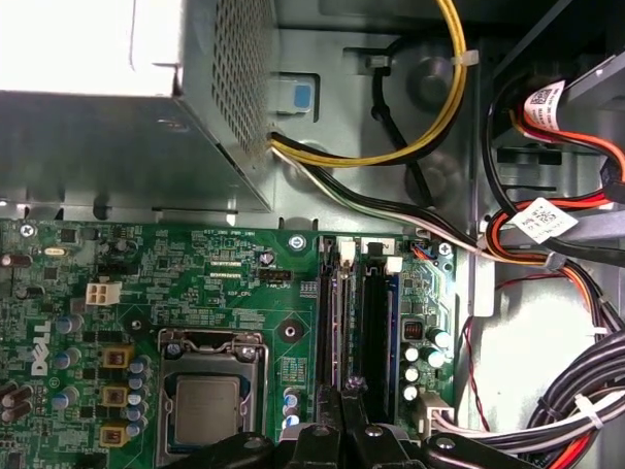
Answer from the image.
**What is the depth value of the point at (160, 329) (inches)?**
7.8 in

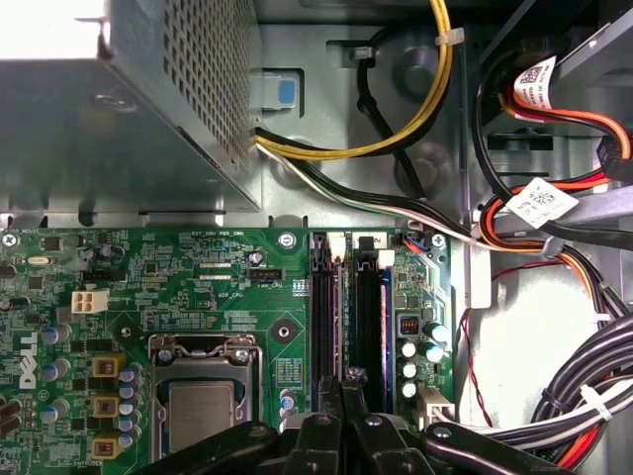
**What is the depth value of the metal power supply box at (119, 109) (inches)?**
2.5 in

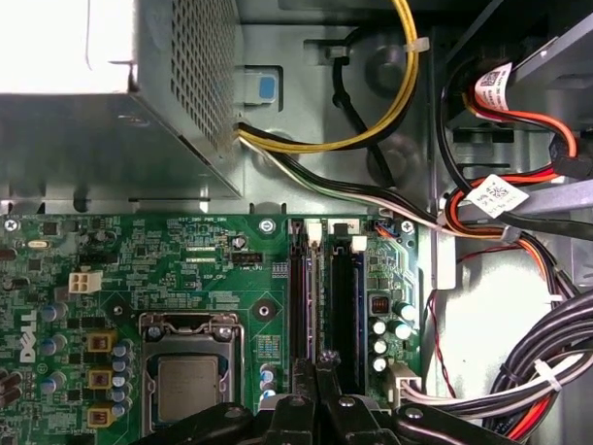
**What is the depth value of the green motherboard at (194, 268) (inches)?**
7.8 in

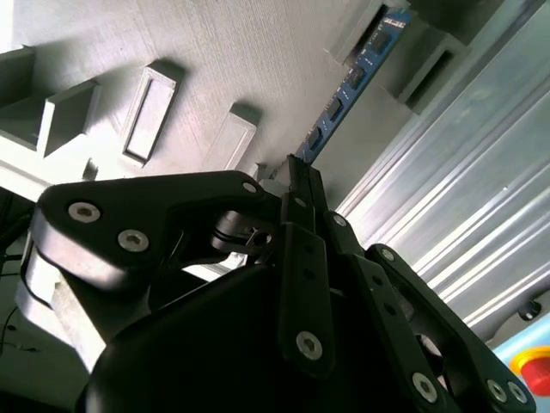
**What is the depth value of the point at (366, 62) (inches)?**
5.9 in

